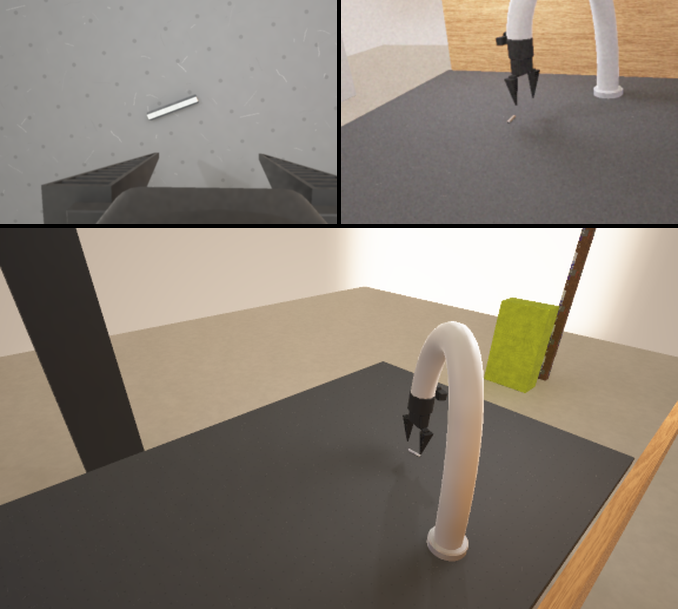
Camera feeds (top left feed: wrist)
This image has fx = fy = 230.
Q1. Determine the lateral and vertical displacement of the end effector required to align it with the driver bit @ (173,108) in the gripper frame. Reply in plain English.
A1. Needs 3.1 cm left and 2.9 cm up to point at the driver bit @ (173,108).

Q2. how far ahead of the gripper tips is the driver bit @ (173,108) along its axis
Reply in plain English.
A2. 4.4 cm ahead.

